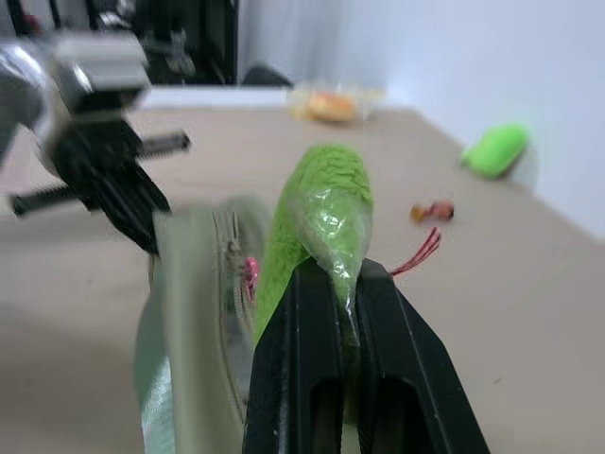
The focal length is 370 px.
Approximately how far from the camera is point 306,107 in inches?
29.40

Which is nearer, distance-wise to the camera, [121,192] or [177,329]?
[177,329]

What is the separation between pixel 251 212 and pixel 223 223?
1.8cm

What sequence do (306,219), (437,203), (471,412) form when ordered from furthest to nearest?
(437,203)
(306,219)
(471,412)

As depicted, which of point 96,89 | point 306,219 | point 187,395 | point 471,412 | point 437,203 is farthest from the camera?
point 437,203

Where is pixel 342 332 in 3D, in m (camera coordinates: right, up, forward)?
(0.008, -0.020, 0.070)

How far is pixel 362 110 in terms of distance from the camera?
0.757 meters

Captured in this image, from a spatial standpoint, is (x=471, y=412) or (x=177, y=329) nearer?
(x=471, y=412)

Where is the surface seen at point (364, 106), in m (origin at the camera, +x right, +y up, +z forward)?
(0.133, 0.245, 0.759)

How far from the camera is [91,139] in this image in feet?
0.769

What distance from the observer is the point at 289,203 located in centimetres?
9.0

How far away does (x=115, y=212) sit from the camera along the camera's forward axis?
0.234 m

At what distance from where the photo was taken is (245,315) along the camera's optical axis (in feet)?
0.514

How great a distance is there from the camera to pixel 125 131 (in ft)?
0.815

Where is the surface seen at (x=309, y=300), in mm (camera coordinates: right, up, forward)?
(2, -13, 69)

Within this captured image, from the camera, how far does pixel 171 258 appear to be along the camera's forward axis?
16.3 cm

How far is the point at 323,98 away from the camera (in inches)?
28.86

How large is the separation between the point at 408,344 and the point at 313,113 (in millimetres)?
723

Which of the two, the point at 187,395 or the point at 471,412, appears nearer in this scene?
the point at 471,412

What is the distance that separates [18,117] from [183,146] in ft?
0.354

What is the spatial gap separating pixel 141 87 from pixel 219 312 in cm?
14.4

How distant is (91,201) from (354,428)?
9.53 inches

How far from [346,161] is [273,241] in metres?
0.029
